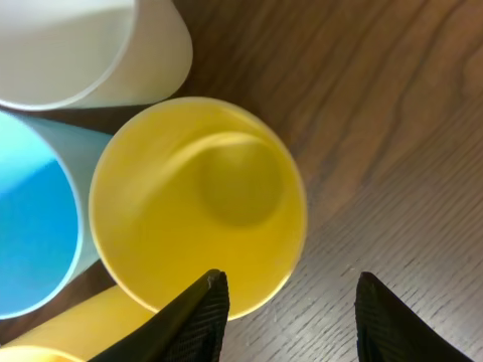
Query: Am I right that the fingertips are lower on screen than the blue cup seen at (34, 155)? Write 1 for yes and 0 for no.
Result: 1
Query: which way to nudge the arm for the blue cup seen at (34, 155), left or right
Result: left
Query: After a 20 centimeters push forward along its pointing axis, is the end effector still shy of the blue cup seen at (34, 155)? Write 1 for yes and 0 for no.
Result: 0
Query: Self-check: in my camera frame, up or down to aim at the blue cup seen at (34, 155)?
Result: up
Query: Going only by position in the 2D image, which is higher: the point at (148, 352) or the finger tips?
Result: the finger tips
